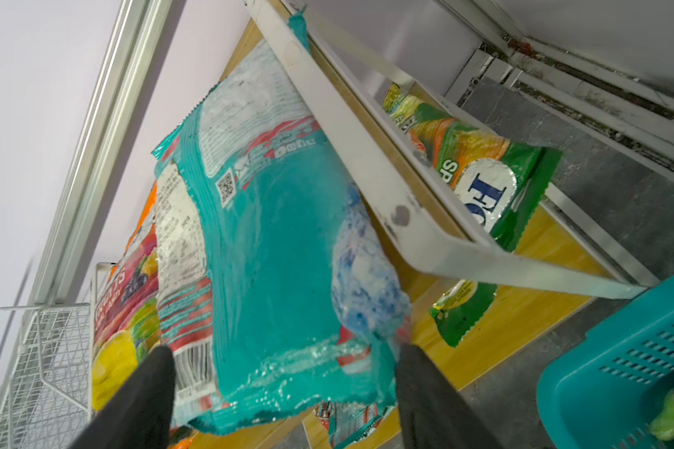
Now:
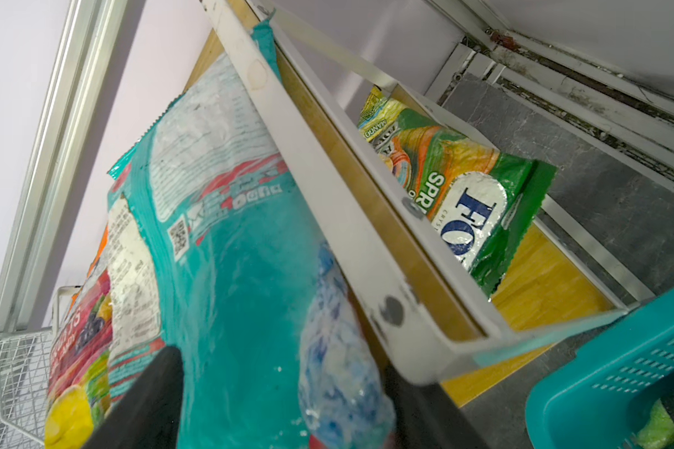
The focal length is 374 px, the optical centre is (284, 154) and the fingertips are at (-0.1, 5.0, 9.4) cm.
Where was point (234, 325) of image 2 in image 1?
[277, 246]
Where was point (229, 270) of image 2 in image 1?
[272, 204]
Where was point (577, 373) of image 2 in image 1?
[586, 355]
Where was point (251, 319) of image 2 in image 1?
[291, 240]
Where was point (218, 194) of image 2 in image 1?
[262, 147]
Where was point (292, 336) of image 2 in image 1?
[326, 249]
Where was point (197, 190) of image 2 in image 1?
[243, 146]
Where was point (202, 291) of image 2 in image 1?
[248, 225]
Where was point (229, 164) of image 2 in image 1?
[271, 124]
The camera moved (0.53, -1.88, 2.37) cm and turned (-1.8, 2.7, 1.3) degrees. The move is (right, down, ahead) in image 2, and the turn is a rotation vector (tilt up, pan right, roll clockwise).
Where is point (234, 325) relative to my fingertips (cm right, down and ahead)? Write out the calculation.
Match in image 1: (277, 246)
Lens distortion: small
Without the rotation = (277, 246) rotated by (1.8, -2.7, -1.3) degrees = (261, 234)
Shift in y = 234 - 325 = -91 px
Pixels from centre = 234 - 154 = 80 px
Depth = (focal length × move down - pixels from centre × move ahead) / shift = (374 × (-1.88) - 80 × 2.37) / (-91) = (-703.12 - 189.6) / (-91) = -892.72 / (-91) = 9.8 cm
Right of the camera ≈ -1.3 cm
Down from the camera ≈ 4.2 cm
From the fingertips = (right, down, depth) - fingertips = (-1.3, 4.2, 9.8) - (-0.1, 5.0, 9.4) = (-1.2, -0.8, 0.4) cm
Would the fingertips close on that exact spot? maybe
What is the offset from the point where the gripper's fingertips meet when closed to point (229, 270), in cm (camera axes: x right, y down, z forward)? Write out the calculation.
Match in image 1: (272, 204)
Lens distortion: small
Without the rotation = (272, 204) rotated by (1.8, -2.7, -1.3) degrees = (255, 193)
Shift in y = 193 - 270 = -77 px
Pixels from centre = 193 - 154 = 39 px
Depth = (focal length × move down - pixels from centre × move ahead) / shift = (374 × (-1.88) - 39 × 2.37) / (-77) = (-703.12 - 92.43) / (-77) = -795.55 / (-77) = 10.3 cm
Right of the camera ≈ -1.5 cm
Down from the camera ≈ 3.0 cm
From the fingertips = (right, down, depth) - fingertips = (-1.5, 3.0, 10.3) - (-0.1, 5.0, 9.4) = (-1.4, -2.0, 0.9) cm
Would the fingertips close on that exact spot? no
